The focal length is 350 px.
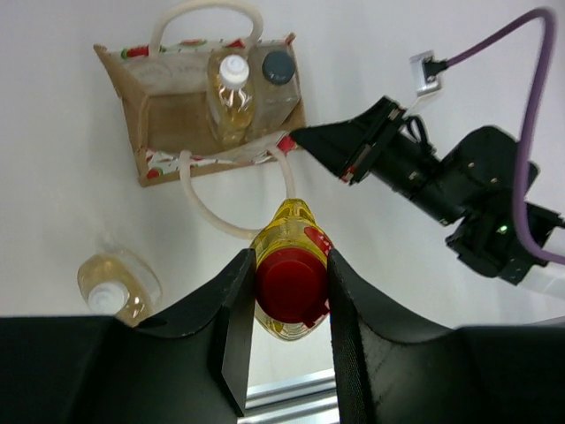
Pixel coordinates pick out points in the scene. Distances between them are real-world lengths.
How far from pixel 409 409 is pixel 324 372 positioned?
0.532 m

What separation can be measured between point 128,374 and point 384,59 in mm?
677

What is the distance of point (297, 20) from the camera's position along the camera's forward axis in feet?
1.911

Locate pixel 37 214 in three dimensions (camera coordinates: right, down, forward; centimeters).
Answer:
(-33.0, 0.3, 46.5)

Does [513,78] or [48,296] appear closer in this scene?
[48,296]

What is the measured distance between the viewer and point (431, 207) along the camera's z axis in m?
0.365

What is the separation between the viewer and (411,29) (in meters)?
0.637

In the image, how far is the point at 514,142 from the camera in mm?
290

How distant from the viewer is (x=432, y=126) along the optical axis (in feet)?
2.059

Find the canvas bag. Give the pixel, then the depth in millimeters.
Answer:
[168, 115], 512 millimeters

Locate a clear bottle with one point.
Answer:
[276,79]

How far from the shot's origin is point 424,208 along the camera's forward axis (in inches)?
14.70

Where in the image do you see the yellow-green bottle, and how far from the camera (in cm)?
[292,231], 15.4 cm

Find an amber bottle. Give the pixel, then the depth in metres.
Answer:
[232, 97], 0.386 metres

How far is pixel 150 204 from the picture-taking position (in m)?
0.500

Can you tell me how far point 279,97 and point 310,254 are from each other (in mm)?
296

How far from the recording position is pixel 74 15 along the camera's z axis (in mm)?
499

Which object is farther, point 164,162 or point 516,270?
point 164,162

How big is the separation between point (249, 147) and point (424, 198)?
225 millimetres

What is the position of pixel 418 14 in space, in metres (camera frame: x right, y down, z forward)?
(0.258, -0.374, 0.644)

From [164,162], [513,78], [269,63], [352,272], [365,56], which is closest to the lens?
[352,272]
